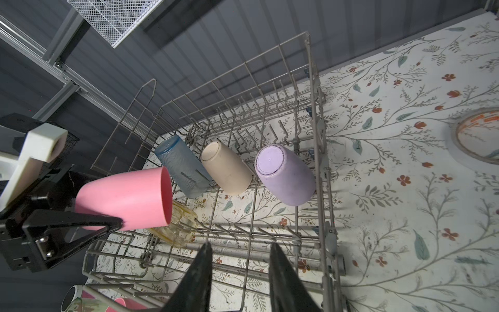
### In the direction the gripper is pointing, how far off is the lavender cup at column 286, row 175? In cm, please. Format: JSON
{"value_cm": 14.3}

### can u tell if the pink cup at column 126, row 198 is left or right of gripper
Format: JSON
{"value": "left"}

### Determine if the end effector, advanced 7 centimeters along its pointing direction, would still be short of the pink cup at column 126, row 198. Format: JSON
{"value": true}

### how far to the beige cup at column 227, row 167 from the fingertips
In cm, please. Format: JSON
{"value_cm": 25.2}

